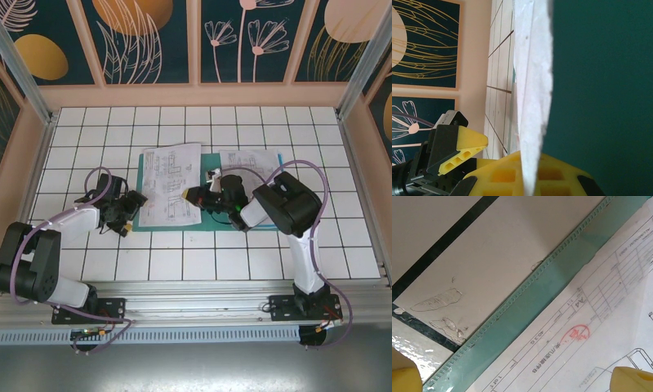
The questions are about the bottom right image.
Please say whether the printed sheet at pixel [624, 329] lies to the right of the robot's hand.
Yes
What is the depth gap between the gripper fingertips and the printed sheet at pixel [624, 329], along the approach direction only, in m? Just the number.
0.062
